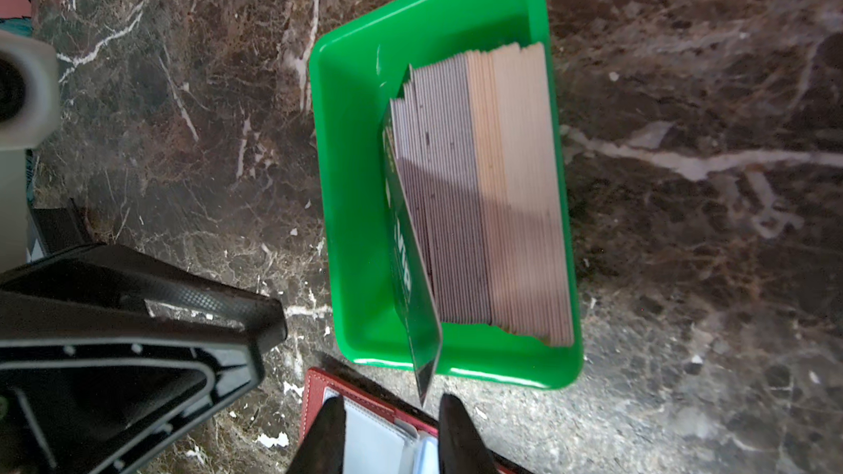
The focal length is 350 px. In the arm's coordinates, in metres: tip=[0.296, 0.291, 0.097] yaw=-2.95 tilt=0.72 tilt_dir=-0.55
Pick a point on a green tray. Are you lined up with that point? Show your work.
Green tray: at (481, 9)
Spot straight below the gripper: (446, 361)
Gap right in the image: about 0.012 m
Gap up in the image: about 0.119 m
Image right, in the arm's axes = (cos(yaw), sin(yaw)) = (cos(-2.95), sin(-2.95)) = (-0.982, -0.190)
Image up, in the arm's axes = (-sin(yaw), cos(yaw)) = (0.190, -0.982)
Move = gap right * image right + gap up * image up = 0.012 * (-0.982, -0.190) + 0.119 * (0.190, -0.982) = (0.011, -0.119) m
Goal = tip + move = (0.296, 0.291) + (0.011, -0.119) = (0.307, 0.172) m
Length of the move = sqrt(0.011^2 + (-0.119)^2) = 0.120 m
Lined up (within 0.02 m)? 0.120 >= 0.02, so no
